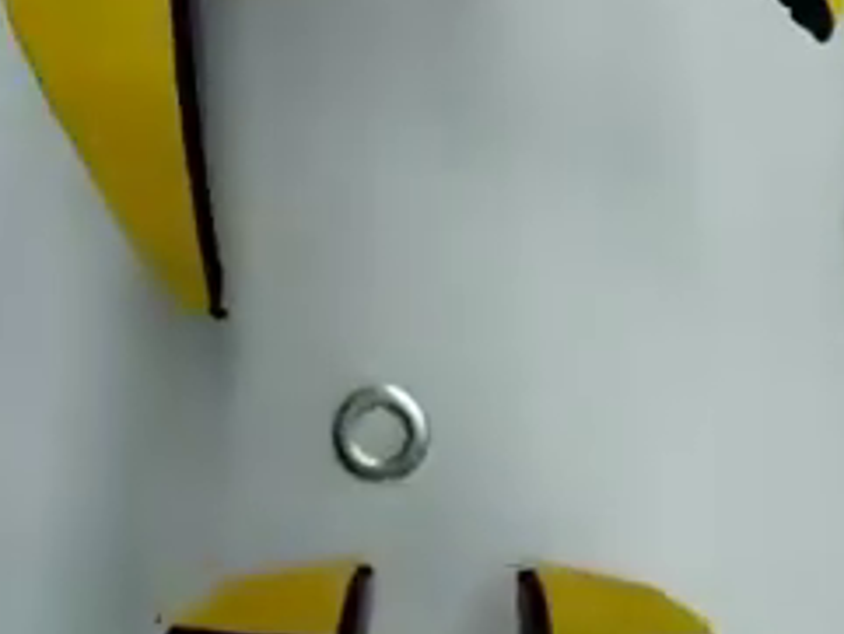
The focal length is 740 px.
<question>Can I get the width of the washer at [379, 425], in inches?</question>
<answer>I'd put it at 0.7 inches.</answer>
<question>What's the camera depth reading for the washer at [379, 425], in inches?</question>
<answer>Roughly 5.8 inches from the viewpoint.</answer>
